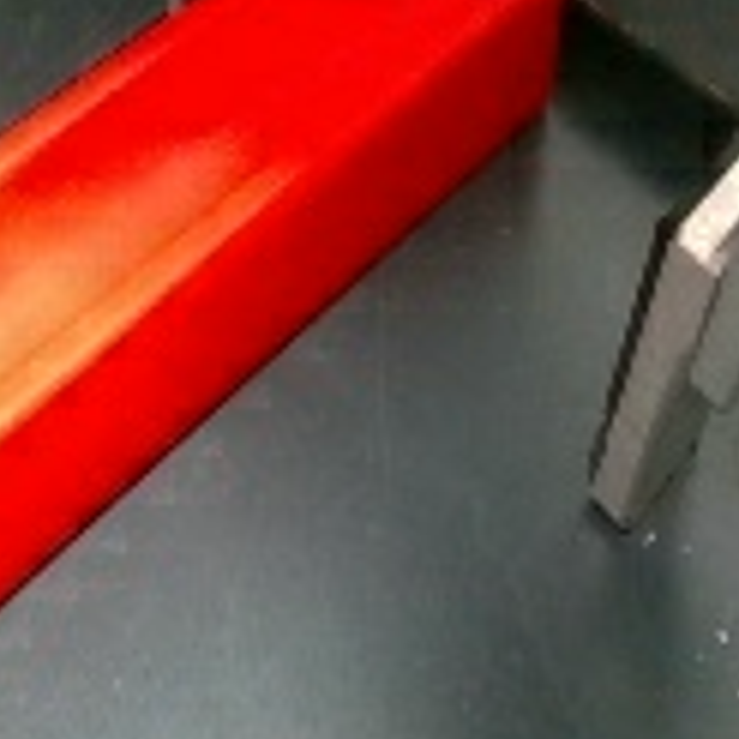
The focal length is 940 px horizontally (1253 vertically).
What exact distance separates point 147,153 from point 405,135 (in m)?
0.04

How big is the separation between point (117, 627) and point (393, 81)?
0.237 ft

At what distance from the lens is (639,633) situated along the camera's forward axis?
122mm

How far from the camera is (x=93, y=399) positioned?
122 millimetres

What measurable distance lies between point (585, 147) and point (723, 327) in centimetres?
6.2

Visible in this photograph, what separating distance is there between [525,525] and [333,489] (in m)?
0.03

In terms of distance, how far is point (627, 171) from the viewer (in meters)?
0.16

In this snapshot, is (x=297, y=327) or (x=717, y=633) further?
(x=297, y=327)

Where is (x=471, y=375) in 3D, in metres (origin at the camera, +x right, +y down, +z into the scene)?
(0.015, 0.001, 0.143)

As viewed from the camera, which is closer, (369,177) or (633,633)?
(633,633)

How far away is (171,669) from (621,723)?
0.06m

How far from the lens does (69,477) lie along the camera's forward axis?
0.12m

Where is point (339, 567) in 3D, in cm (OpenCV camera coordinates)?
(-0.4, 2.0, 12.8)

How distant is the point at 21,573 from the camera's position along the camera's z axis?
0.413 ft

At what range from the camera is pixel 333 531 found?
0.429ft

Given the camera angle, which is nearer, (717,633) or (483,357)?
(717,633)

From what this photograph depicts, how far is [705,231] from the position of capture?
10.9 cm

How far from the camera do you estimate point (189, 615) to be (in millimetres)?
125

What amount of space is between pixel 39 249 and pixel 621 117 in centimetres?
10.2

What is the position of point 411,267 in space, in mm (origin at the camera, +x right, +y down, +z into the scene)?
(7, -12, 154)

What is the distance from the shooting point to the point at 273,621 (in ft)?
0.41
